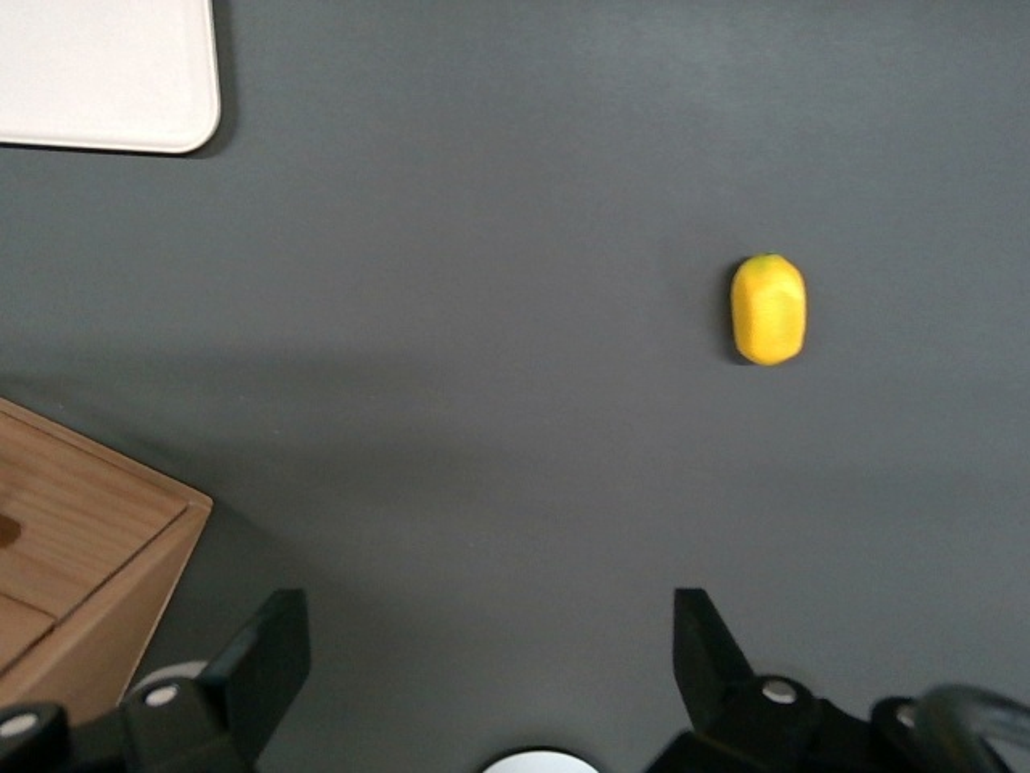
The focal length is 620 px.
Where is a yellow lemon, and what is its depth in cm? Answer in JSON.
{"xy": [766, 308], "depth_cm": 43.4}
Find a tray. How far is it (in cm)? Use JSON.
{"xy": [113, 81], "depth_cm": 42.0}
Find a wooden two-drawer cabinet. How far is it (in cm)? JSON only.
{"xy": [74, 540], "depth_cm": 41.2}
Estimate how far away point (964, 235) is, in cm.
46.5
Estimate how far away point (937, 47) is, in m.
0.426
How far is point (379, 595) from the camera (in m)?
0.553
